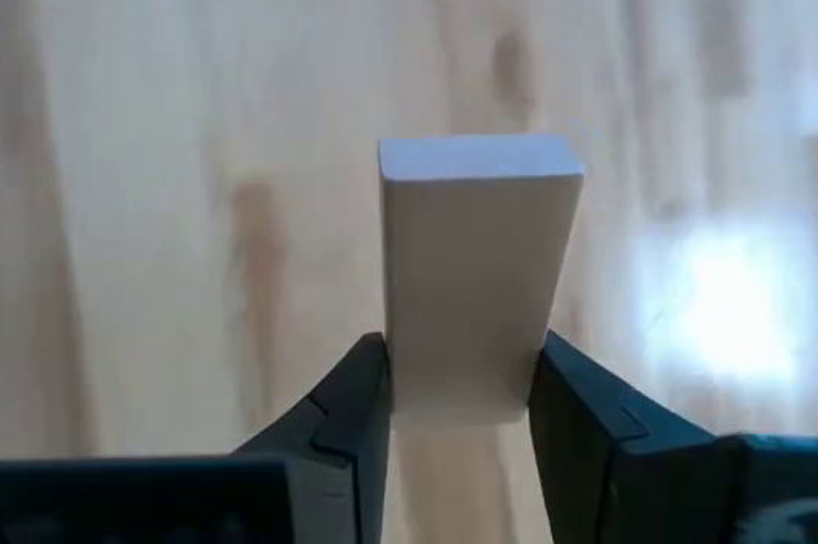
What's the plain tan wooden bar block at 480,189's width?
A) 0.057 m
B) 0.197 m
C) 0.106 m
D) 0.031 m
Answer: D
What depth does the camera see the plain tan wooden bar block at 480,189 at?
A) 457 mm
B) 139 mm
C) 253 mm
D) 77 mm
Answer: D
